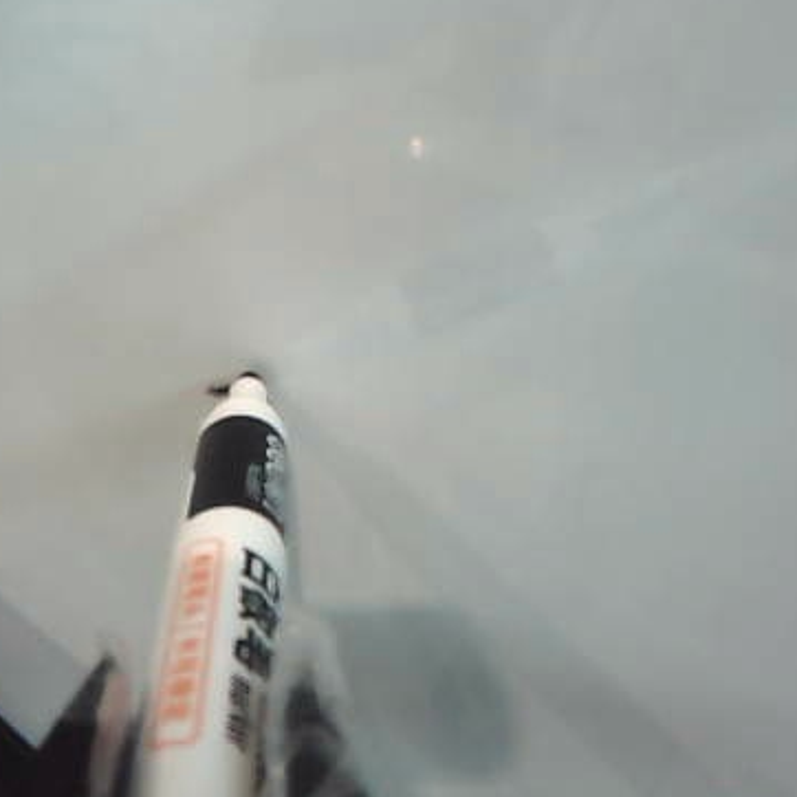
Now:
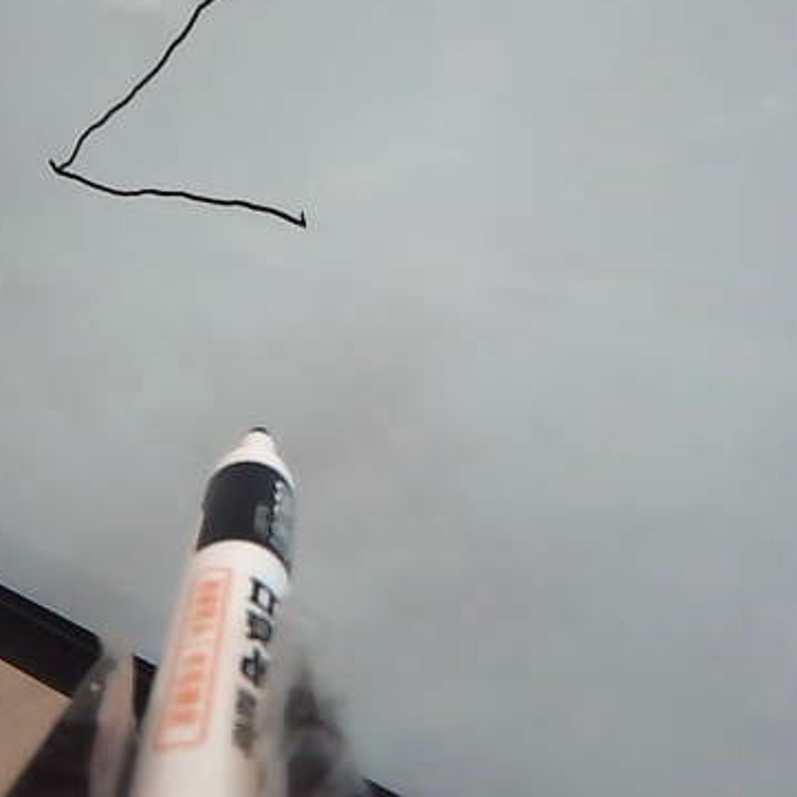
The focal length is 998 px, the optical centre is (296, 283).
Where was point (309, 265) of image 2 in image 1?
out of view
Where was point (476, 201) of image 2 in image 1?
out of view
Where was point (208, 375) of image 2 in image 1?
out of view
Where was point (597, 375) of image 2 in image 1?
out of view
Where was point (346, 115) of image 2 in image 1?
out of view
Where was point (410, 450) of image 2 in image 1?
out of view
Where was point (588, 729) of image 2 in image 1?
out of view
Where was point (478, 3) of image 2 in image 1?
out of view
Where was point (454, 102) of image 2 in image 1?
out of view
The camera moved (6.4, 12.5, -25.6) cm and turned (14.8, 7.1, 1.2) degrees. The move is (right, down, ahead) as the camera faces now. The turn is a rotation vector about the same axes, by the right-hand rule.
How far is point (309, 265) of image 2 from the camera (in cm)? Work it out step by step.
In image 1: out of view, so can't triangulate
Estimated depth: about 38.5 cm
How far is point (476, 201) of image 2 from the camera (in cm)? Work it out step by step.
In image 1: out of view, so can't triangulate
Estimated depth: about 34.0 cm
